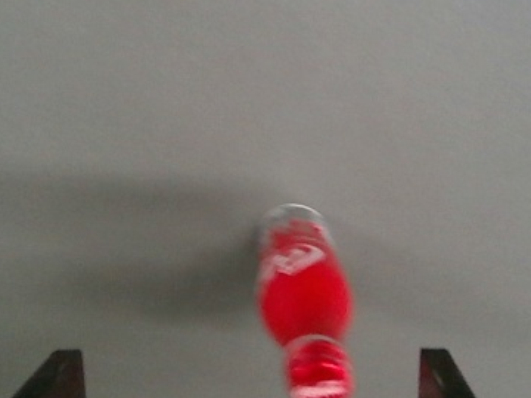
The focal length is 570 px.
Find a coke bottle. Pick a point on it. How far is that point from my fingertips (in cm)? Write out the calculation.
Where the fingertips would meet: at (245, 359), depth ~ 15.5 cm
Coke bottle: at (306, 299), depth ~ 28.0 cm
Ahead = object depth - fingertip depth = 28.0 - 15.5 = 12.5 cm
Right of the fingertips ~ 2.2 cm
Down from the fingertips ~ 1.3 cm
Total distance = sqrt(ahead**2 + right**2 + down**2) = sqrt(12.5**2 + 2.2**2 + 1.3**2) = 12.8 cm
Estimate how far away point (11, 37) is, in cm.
37.1
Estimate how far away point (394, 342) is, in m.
0.44
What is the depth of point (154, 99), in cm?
38.7
